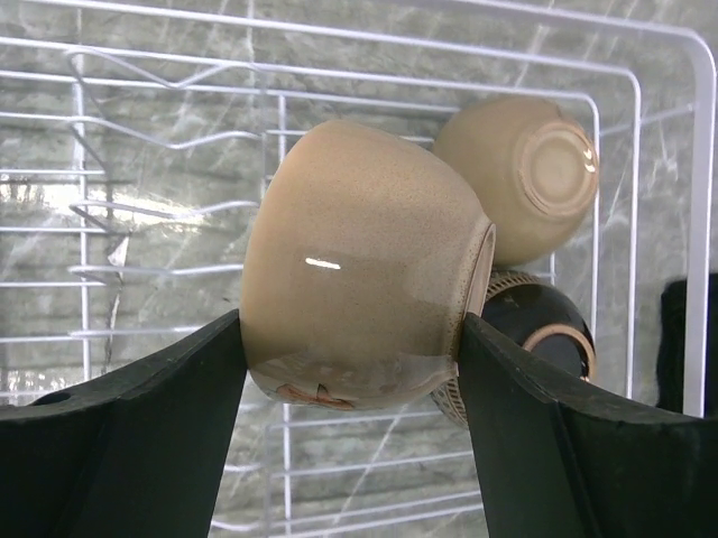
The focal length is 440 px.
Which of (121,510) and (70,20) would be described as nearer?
(121,510)

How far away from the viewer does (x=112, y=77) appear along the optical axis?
0.850 feet

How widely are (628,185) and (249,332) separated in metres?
0.341

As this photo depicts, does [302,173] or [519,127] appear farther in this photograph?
[519,127]

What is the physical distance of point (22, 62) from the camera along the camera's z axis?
248mm

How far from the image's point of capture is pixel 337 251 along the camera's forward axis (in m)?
0.126

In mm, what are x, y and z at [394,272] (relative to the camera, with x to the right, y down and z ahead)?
(8, 2, 127)

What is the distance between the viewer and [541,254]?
0.920 feet

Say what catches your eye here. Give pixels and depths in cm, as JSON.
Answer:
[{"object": "dark bowl", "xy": [539, 326], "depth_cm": 24.3}, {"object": "tan bowl", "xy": [359, 258], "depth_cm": 12.6}]

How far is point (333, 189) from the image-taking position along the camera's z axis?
0.133m

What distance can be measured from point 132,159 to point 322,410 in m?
0.200

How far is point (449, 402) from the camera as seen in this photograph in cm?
26.9

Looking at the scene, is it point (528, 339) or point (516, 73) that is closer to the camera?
point (528, 339)

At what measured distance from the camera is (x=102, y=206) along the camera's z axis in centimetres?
26.2

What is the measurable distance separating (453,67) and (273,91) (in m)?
0.128

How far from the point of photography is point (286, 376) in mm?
134

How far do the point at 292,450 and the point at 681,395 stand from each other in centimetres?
30.4

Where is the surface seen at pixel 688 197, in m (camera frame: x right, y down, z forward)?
(0.270, -0.058, 0.368)
